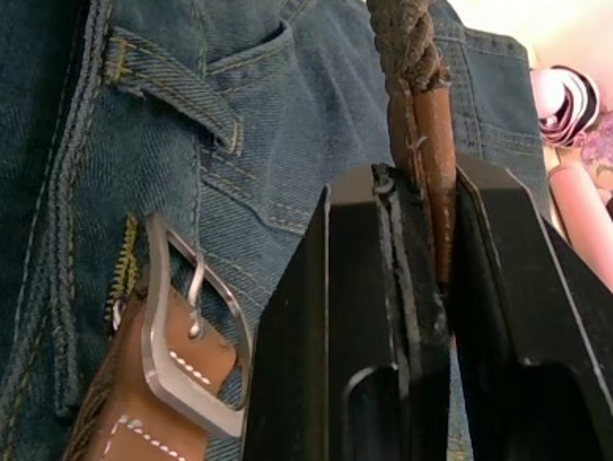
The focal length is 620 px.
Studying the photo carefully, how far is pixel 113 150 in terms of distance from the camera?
0.513 ft

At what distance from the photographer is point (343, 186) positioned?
7.9 cm

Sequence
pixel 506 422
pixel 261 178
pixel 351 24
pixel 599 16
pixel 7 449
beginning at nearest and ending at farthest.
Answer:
pixel 506 422 < pixel 7 449 < pixel 261 178 < pixel 351 24 < pixel 599 16

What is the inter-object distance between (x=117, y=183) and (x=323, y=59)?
146 millimetres

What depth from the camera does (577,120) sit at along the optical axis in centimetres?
52.4

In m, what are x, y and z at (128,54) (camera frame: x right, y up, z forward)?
(-0.045, 0.044, 0.156)

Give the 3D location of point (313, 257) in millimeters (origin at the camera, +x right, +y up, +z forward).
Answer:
(1, -3, 69)

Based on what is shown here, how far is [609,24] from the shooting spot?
623 mm

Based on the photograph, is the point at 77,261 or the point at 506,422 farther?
the point at 77,261

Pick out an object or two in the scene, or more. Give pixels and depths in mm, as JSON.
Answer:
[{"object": "buckle", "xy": [186, 340], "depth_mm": 141}]

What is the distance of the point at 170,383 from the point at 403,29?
8.3 centimetres

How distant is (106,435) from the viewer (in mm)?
118

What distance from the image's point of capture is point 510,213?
71 millimetres

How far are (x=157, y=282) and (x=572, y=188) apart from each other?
0.43 m

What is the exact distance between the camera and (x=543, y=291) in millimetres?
63

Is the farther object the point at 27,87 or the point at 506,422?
the point at 27,87

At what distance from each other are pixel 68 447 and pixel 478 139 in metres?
0.28

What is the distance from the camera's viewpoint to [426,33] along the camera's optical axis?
0.08m
